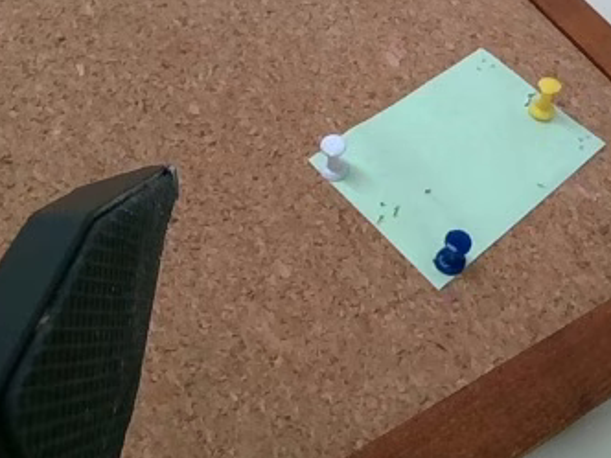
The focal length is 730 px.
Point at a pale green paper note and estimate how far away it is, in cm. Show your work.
Pixel: (455, 162)
Edges: (406, 95), (518, 222)
Apparent span = √((518 - 406)² + (222 - 95)²) = 169 px
Actual span ≈ 5.0 cm
Depth = focal length · actual span / apparent span = 730 · 5.0 / 169 = 21.6 cm
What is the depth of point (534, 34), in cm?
24.1
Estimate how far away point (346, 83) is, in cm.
21.5
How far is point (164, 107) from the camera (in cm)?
19.9
